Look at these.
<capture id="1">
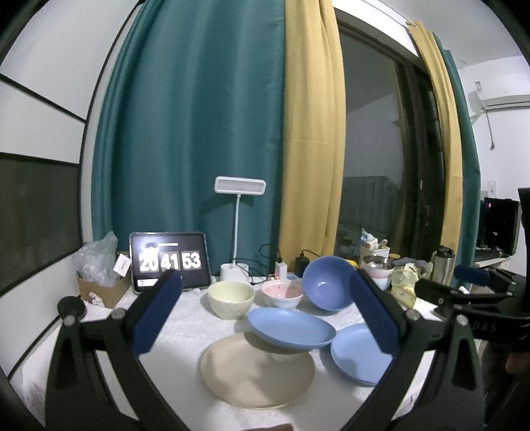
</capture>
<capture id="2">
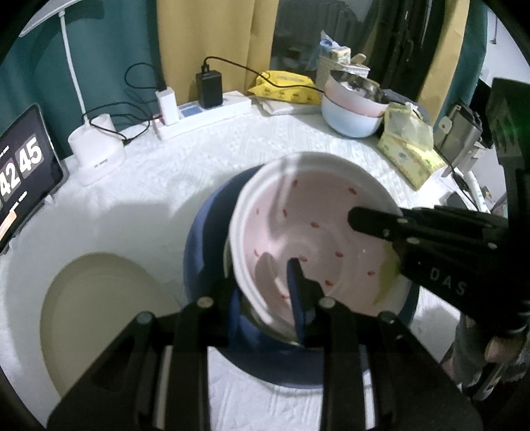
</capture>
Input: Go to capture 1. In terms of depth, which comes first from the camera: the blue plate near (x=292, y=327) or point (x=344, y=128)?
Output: The blue plate near (x=292, y=327)
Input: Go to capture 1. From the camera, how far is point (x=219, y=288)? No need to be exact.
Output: Around 52 centimeters
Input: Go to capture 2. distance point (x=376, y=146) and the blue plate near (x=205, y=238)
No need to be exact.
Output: Around 37 centimeters
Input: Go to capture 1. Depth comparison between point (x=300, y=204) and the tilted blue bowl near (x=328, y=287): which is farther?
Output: Point (x=300, y=204)
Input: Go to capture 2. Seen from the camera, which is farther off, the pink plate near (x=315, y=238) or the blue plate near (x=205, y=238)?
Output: The pink plate
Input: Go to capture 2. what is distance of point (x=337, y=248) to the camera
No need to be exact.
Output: Around 15 centimeters
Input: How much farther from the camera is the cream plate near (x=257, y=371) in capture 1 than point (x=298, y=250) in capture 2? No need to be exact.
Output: 13 centimeters
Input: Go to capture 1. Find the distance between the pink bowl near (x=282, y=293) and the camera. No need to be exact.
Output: Around 58 centimeters
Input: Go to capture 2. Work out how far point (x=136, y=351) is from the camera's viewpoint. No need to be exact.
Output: Around 5 centimeters
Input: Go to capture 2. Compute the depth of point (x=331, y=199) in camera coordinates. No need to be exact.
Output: Around 15 centimeters
